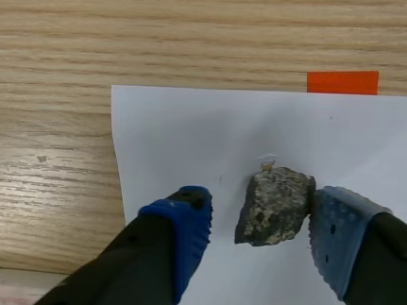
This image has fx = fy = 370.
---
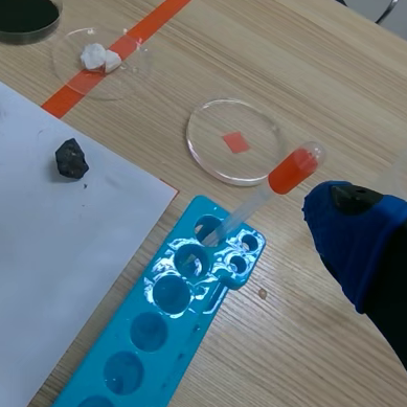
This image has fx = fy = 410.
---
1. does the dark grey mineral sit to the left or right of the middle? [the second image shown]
Left
